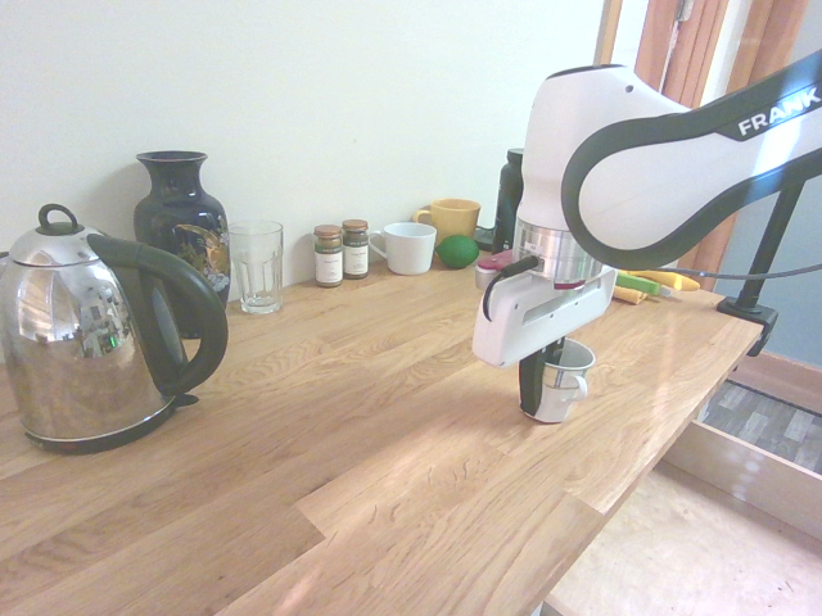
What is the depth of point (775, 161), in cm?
27.5
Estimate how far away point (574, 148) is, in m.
0.410
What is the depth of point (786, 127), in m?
0.268
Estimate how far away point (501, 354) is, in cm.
45.5
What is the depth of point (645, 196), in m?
0.306
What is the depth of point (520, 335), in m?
0.466
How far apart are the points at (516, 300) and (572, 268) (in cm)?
6.2
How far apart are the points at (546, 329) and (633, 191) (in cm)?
20.7
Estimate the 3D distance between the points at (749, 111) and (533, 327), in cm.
24.9
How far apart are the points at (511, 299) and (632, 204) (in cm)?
14.8
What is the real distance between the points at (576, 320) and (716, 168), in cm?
25.9
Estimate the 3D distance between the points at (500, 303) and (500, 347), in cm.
4.0
